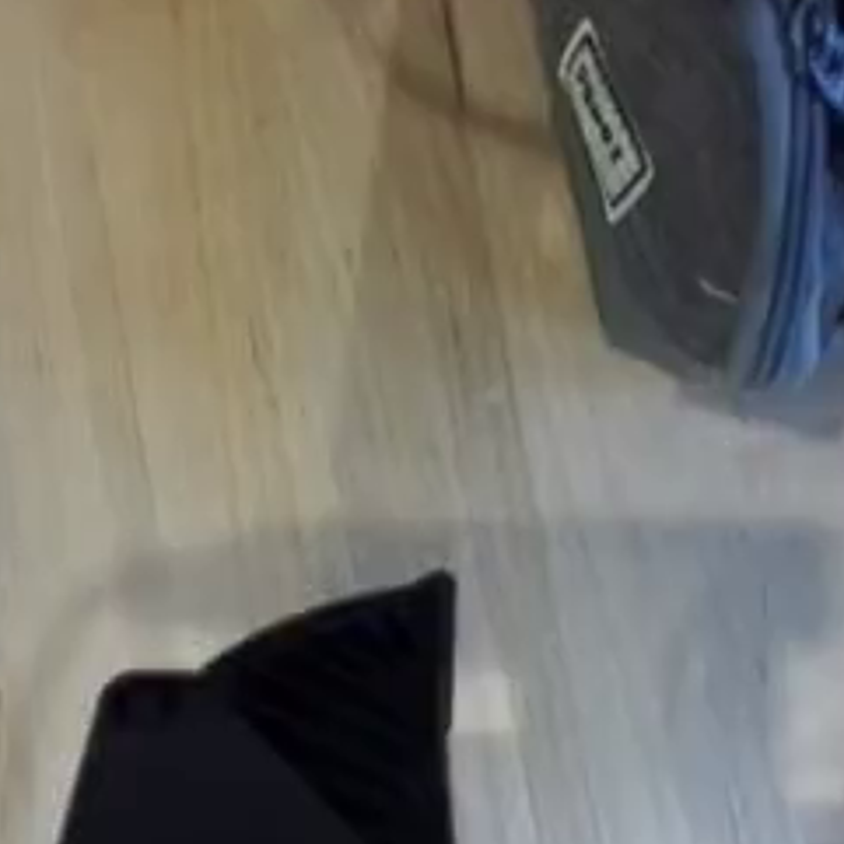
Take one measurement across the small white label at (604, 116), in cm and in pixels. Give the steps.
Physical size ≈ 4.1 cm
Endpoints: (575, 30), (633, 203)
Size in pixels = √((633 - 575)² + (203 - 30)²) = 182 px
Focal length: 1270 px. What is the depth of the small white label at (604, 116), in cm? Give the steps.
Distance from the camera = focal length × physical size / size in pixels = 1270 × 4.1 / 182 = 28.6 cm
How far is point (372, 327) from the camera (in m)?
0.311
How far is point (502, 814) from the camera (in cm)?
30.0
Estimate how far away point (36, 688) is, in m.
0.313
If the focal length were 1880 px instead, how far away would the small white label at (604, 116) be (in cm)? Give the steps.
Distance from the camera = focal length × physical size / size in pixels = 1880 × 4.1 / 182 = 42.4 cm
